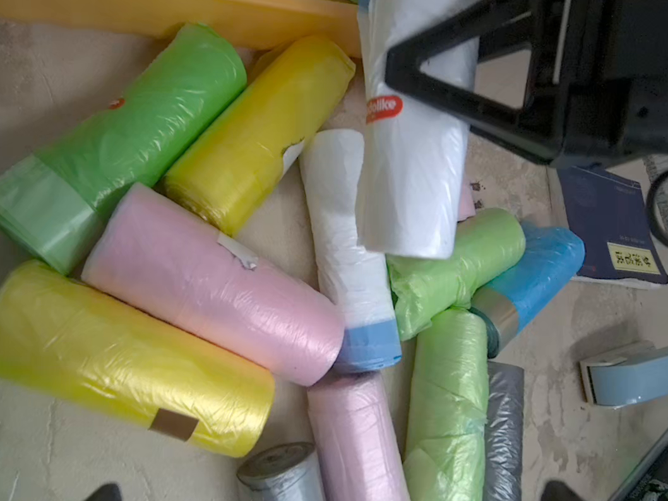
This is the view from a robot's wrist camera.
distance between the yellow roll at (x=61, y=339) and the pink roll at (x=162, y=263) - 5 cm
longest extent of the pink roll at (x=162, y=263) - 13 cm
